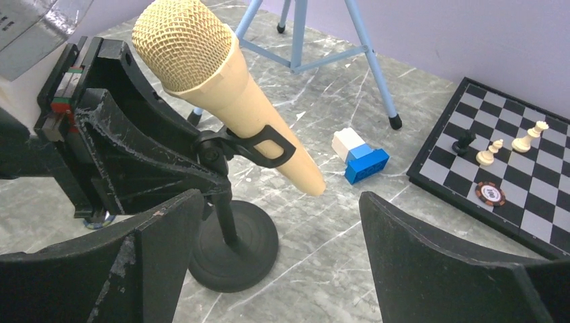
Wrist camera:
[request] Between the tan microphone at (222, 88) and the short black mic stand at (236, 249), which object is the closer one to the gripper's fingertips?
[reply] the tan microphone
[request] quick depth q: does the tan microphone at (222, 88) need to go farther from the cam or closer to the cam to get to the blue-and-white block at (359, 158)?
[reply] farther
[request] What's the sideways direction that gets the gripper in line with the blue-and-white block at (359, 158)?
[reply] right
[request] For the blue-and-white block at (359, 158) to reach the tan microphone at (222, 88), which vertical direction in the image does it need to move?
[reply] up
